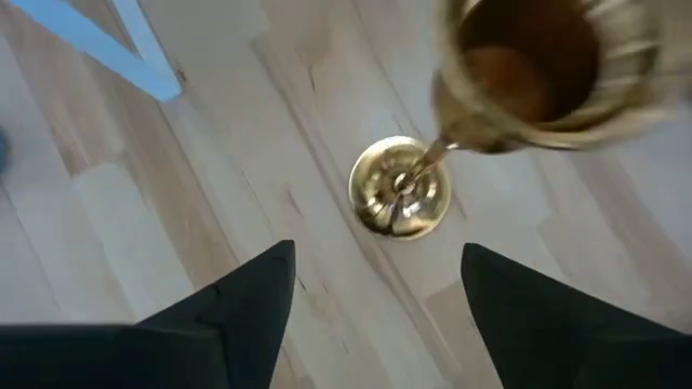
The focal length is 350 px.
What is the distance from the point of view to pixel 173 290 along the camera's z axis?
0.234 m

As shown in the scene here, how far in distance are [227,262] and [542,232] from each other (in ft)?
0.688

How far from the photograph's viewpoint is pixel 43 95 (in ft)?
0.817

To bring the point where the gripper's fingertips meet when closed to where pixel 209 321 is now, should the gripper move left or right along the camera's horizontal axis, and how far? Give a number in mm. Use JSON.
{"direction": "left", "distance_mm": 34}

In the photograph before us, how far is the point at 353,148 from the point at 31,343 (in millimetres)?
214

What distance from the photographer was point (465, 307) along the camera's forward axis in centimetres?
22.6

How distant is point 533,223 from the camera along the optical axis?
233mm

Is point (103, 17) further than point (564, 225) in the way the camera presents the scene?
Yes

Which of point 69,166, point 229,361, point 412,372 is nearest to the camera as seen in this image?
point 229,361

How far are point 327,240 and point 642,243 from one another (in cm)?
20.5

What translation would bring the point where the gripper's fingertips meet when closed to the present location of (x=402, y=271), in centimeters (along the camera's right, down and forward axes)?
(2.6, 3.0, 11.9)

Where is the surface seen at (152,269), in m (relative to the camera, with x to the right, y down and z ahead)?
(-0.129, 0.049, 0.235)

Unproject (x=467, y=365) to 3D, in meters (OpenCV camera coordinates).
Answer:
(0.077, 0.108, 0.223)

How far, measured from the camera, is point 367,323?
226 millimetres

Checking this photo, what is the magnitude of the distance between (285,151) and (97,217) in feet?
0.449

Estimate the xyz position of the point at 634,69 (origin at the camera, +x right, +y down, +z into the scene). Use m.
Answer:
(0.038, -0.017, 0.047)

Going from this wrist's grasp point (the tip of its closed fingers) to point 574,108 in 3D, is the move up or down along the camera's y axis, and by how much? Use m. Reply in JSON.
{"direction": "up", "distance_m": 0.032}

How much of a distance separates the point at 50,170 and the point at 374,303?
0.241 metres

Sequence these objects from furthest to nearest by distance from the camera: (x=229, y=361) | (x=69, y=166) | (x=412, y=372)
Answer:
(x=69, y=166), (x=412, y=372), (x=229, y=361)

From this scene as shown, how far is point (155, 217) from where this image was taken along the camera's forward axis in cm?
23.9

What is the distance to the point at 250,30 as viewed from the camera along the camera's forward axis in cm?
24.9

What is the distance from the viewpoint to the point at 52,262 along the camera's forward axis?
9.36 inches

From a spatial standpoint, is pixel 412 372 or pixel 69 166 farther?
pixel 69 166

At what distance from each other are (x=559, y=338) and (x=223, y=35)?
265 mm

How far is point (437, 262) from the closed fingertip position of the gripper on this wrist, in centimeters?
13.2

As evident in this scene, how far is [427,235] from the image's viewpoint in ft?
0.763

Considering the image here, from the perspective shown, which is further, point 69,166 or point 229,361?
point 69,166
